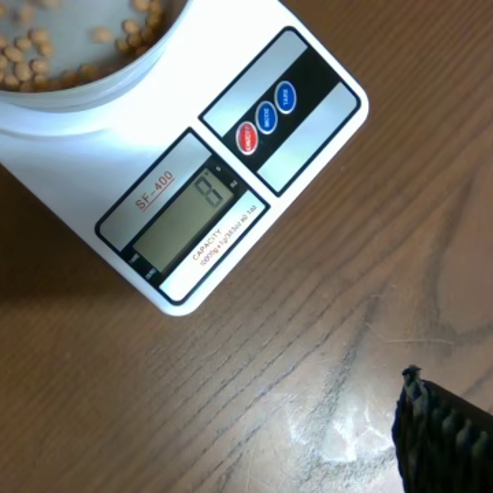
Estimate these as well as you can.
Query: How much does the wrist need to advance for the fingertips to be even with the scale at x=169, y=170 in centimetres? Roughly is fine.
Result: 14
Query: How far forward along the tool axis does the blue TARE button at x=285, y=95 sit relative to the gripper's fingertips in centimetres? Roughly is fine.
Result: 16
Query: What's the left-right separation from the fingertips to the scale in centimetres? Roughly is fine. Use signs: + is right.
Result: -1
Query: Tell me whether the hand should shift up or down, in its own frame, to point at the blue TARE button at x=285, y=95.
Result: up
